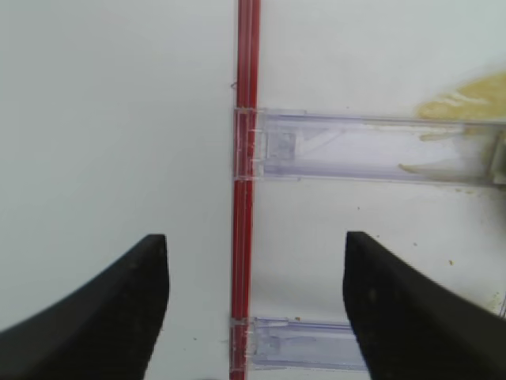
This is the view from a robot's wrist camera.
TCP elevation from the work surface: 9.6 cm.
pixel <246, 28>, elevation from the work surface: 0.0 cm.
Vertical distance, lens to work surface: 19.9 cm.
